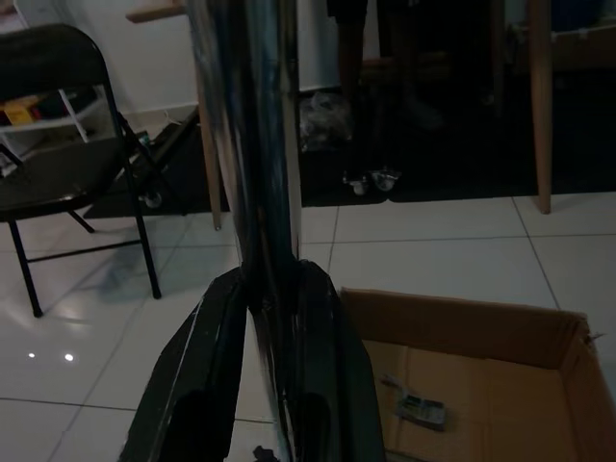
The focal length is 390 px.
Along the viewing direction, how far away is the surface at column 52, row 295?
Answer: 1262 mm.
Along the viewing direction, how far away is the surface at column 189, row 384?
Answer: 67 mm.
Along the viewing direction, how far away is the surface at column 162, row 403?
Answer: 65 mm.
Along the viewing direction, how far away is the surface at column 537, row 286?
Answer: 943 mm.
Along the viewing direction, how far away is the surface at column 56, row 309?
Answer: 1210 mm.
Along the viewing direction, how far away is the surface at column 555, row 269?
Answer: 969 mm.
